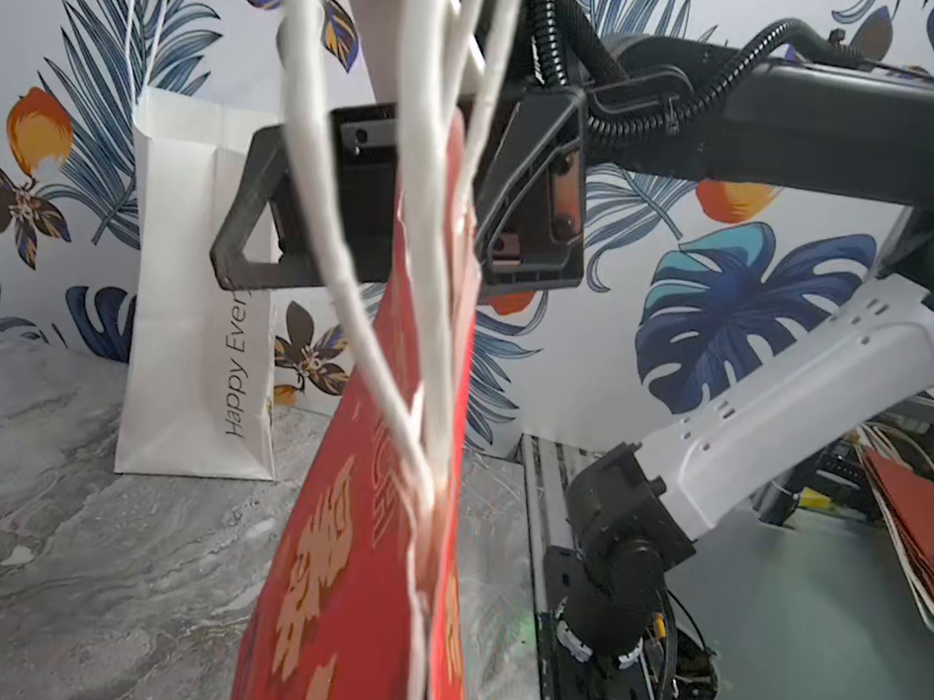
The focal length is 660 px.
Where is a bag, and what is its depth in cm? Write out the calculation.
Position in the image: (197, 409)
Endpoints: (193, 475), (213, 103)
Size in pixels = sqrt((213 - 193)^2 + (475 - 103)^2) = 373 px
Actual size: about 33.4 cm
Distance = focal length * actual size / size in pixels = 660 * 33.4 / 373 = 59.1 cm
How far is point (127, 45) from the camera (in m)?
0.66
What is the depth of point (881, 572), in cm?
73.3
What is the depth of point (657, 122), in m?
0.32
